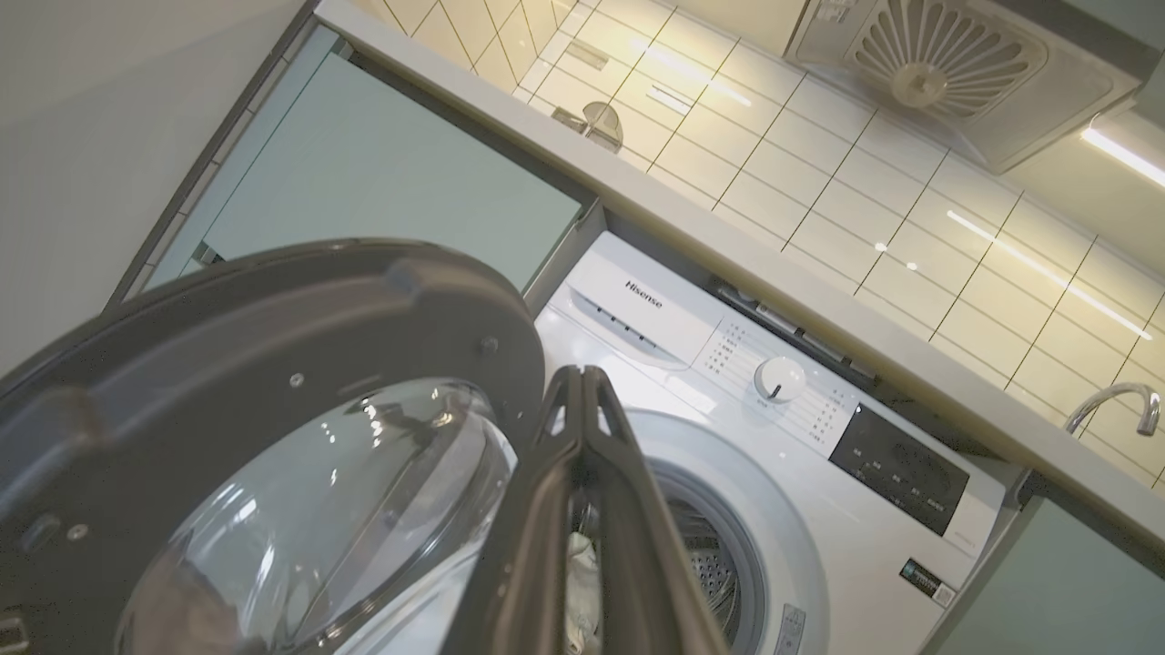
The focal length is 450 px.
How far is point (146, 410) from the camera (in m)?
0.160
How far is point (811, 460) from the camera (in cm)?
49.9
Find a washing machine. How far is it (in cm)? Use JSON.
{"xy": [268, 430], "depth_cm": 20.5}
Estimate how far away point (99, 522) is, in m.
0.157
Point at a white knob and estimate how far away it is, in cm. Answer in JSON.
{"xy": [778, 378], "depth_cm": 51.3}
